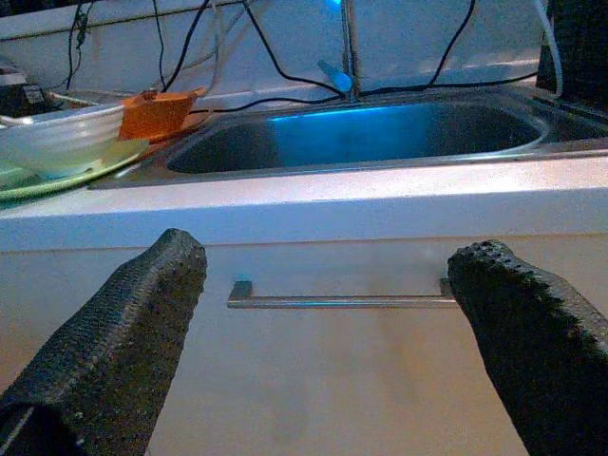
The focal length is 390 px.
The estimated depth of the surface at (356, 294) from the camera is 31 centimeters.
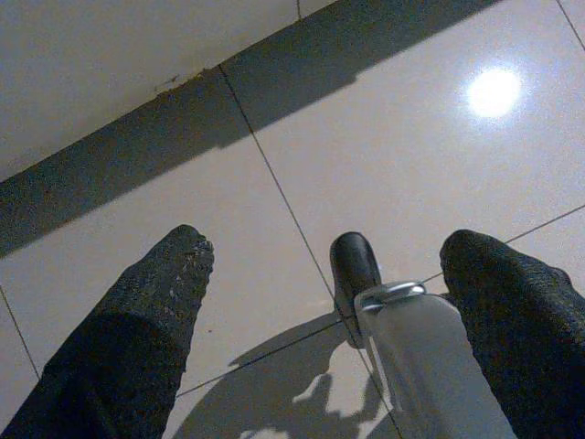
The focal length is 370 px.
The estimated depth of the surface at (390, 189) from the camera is 62 centimeters.
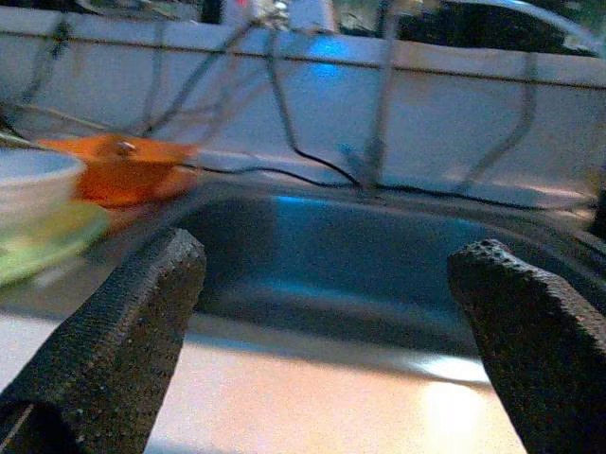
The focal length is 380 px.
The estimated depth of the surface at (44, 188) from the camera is 28 centimeters.
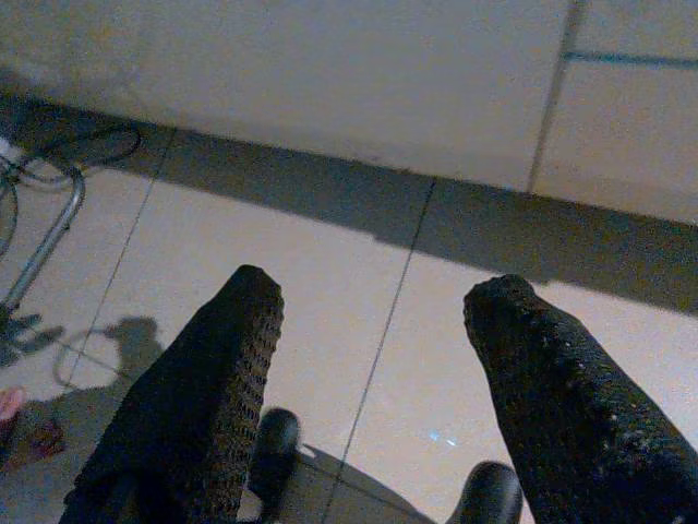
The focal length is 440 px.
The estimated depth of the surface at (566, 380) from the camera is 7 centimeters.
